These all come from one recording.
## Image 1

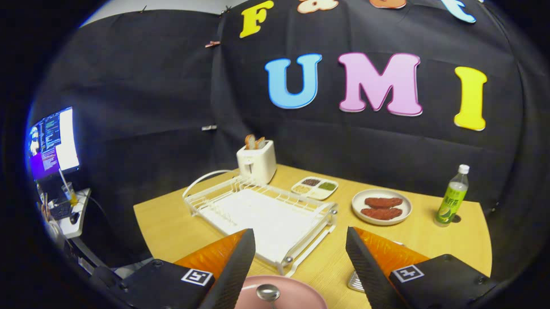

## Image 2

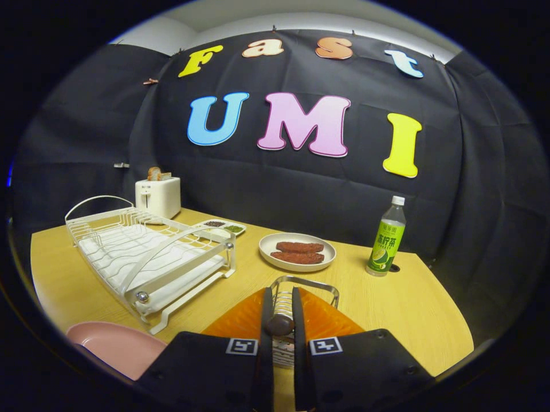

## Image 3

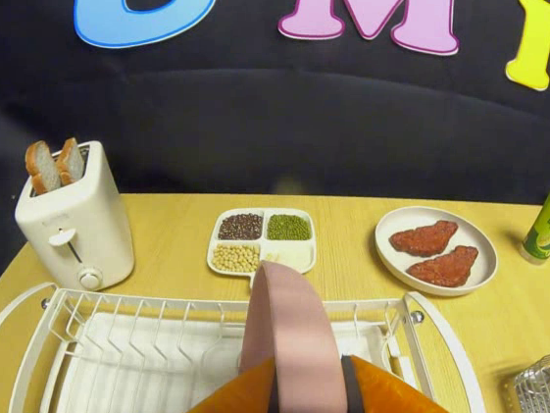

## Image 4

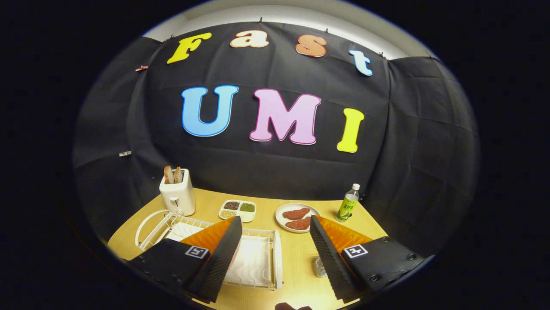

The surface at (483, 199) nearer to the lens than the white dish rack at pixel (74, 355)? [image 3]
no
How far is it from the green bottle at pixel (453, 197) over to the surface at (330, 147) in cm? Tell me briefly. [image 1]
About 56.6 cm apart.
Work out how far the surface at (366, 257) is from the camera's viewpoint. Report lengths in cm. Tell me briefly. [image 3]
I'd say 45.6 cm.
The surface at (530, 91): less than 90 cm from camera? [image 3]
yes
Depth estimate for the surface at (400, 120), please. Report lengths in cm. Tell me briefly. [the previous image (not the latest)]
It's roughly 56.4 cm from the lens.
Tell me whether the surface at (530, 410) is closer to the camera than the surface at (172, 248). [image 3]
yes
